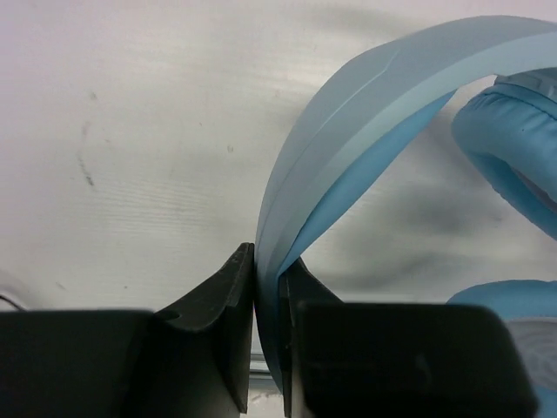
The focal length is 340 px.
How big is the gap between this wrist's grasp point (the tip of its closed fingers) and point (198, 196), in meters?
0.096

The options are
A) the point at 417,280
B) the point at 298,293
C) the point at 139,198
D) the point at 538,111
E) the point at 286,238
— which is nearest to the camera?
the point at 298,293

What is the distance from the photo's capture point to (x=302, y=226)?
110 millimetres

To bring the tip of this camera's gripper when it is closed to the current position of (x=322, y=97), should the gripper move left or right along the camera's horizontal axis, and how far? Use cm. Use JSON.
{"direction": "right", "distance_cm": 2.3}

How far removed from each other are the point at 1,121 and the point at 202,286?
0.199 meters

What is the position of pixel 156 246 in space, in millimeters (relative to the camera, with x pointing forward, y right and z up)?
(233, -86, -22)

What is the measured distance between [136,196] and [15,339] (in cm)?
20.5

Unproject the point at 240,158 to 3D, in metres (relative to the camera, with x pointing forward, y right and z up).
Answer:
(0.224, -0.026, 0.036)

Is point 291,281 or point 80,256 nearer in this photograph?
point 291,281

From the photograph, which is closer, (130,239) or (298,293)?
(298,293)

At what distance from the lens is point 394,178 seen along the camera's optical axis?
23.7 centimetres

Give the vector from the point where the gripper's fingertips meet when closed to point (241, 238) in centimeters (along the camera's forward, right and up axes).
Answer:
(8.8, -2.2, -0.1)

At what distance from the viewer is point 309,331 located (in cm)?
3.2

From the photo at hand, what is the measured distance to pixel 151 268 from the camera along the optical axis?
0.237 m

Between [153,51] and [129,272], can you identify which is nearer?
[153,51]

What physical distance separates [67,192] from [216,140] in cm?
10.3

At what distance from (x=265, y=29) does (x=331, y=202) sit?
14.5 centimetres

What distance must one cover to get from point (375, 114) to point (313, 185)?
2.7 centimetres

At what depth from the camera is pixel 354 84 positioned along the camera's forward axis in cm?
11.9

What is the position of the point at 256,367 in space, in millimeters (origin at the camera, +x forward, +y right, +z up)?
(264, -19, -120)

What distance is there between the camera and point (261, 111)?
0.217 metres

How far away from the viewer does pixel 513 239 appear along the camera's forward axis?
0.257 meters

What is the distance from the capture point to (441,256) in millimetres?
255

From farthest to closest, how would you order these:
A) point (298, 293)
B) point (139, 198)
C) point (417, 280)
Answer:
point (417, 280) > point (139, 198) > point (298, 293)

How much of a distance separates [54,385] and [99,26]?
22.6cm

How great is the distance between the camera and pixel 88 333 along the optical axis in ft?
0.105

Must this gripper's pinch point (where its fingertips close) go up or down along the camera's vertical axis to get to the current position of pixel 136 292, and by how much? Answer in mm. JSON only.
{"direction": "down", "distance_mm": 40}
